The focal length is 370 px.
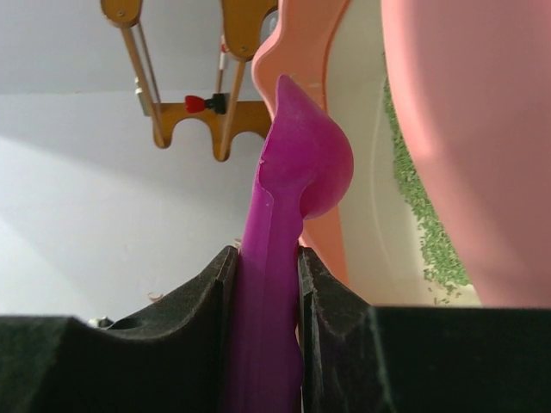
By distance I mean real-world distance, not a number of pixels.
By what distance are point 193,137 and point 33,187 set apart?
0.42 m

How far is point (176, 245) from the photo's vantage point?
1012 millimetres

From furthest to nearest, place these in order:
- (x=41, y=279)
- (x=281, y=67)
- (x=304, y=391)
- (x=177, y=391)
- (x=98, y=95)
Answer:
(x=98, y=95), (x=41, y=279), (x=281, y=67), (x=304, y=391), (x=177, y=391)

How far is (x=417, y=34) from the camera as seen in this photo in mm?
134

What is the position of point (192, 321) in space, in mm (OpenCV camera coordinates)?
(-16, 23, 73)

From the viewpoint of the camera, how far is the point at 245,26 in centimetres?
45.3

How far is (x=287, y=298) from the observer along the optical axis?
120mm

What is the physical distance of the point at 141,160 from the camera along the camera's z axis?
1.01 meters

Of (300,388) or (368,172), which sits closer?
(300,388)

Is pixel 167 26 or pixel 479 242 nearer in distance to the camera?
pixel 479 242

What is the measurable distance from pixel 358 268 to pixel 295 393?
295 millimetres

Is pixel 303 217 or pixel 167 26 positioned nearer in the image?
pixel 303 217

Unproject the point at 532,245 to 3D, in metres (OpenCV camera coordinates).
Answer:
(0.091, 0.014, 0.127)

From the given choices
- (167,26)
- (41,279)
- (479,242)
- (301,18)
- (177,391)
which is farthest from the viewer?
(41,279)

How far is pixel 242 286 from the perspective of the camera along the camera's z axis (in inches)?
4.86

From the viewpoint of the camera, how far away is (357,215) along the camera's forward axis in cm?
39.2

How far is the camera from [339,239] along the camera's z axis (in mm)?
384

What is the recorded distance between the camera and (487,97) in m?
0.13

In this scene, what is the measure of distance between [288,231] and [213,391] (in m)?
0.07

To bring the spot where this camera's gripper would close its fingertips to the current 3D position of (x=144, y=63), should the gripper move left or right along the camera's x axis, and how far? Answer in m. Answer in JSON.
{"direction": "left", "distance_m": 0.195}

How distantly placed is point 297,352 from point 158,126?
75.1 cm

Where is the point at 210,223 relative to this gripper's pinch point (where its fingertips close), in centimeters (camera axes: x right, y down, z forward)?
(-17.5, 2.7, 88.6)

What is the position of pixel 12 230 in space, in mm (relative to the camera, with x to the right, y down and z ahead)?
(-654, 59, 940)

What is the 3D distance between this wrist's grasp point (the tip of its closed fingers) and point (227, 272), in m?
0.04

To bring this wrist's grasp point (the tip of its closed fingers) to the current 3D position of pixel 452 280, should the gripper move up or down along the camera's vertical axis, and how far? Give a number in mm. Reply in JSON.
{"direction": "down", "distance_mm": 48}

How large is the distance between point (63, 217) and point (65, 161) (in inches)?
5.72

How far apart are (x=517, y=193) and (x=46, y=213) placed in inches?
41.94
